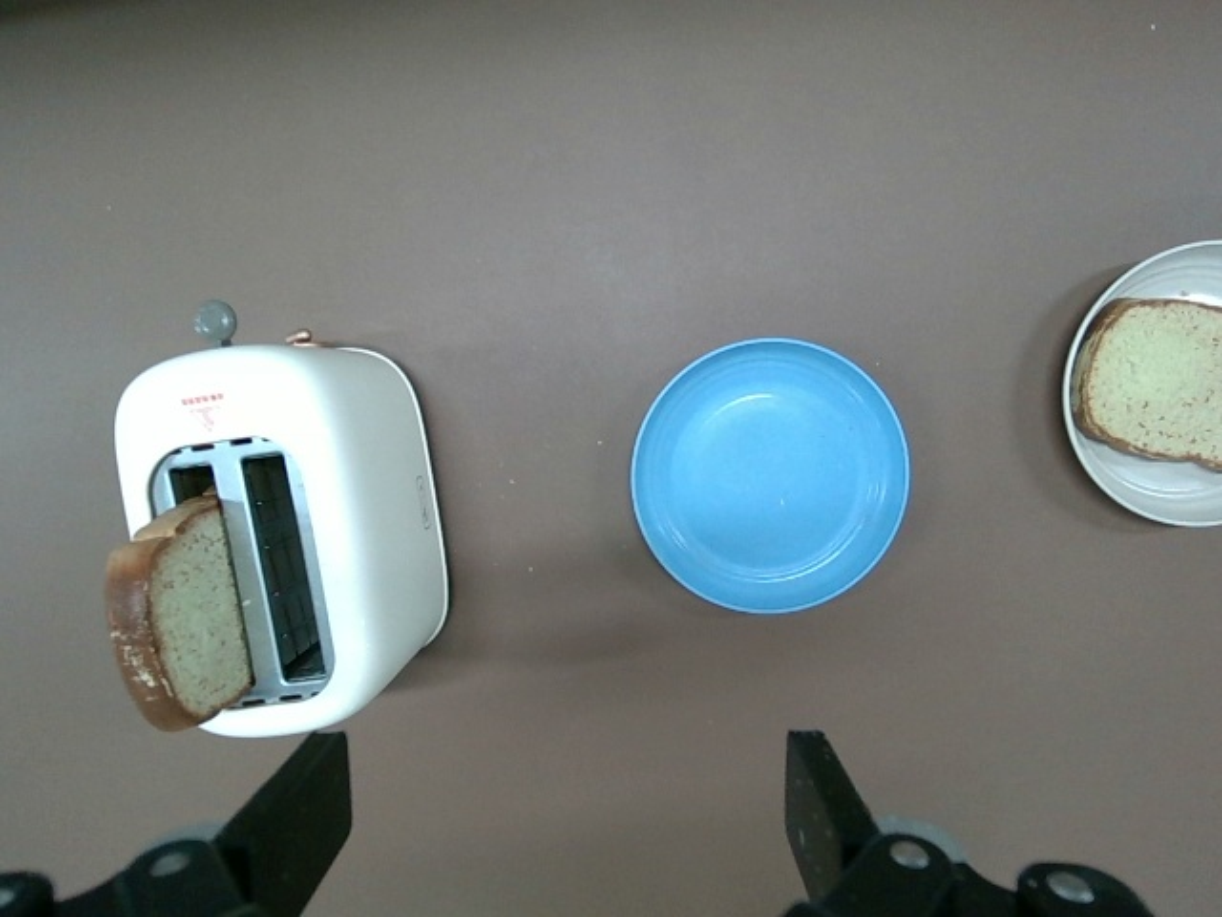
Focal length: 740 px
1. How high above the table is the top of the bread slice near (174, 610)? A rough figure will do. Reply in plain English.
Its top is 9 inches up.
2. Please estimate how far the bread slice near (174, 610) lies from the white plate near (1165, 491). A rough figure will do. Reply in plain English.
25 inches or so.
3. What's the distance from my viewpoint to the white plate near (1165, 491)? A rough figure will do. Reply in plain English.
Estimated at 21 inches.
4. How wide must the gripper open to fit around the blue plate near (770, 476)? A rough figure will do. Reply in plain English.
About 8 inches across.
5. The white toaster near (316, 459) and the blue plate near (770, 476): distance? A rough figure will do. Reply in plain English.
Straight line: 12 inches.
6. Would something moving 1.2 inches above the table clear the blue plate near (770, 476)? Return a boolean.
True
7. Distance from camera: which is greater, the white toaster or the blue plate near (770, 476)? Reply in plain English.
The blue plate, by depth.
